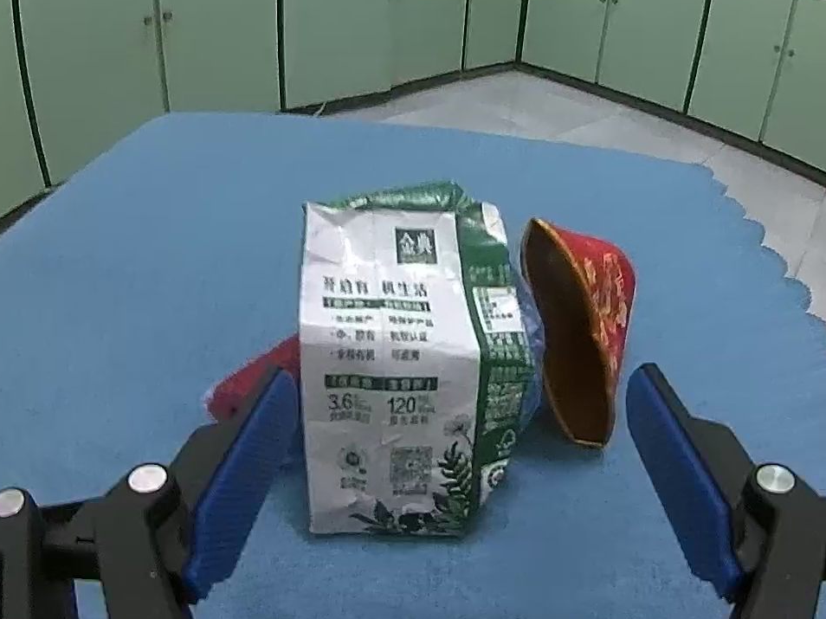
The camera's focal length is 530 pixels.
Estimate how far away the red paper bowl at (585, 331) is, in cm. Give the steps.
True span ≈ 7.2 cm
Edges: (554, 416), (583, 233)
Span in pixels = √((583 - 554)² + (416 - 233)²) = 185 px
Depth = focal length · true span / span in pixels = 530 · 7.2 / 185 = 20.6 cm
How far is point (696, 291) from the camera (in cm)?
29.5
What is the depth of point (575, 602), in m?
0.146
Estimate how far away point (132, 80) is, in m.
1.287
